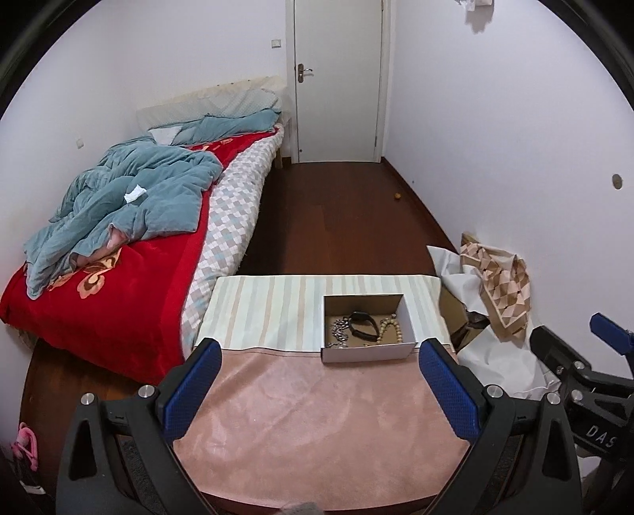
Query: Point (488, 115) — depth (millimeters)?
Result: 758
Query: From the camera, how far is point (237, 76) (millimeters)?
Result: 1612
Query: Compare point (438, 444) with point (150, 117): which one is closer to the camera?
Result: point (438, 444)
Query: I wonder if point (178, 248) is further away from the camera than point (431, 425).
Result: yep
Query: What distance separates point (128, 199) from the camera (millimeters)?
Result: 691
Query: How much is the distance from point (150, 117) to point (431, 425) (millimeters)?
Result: 2953
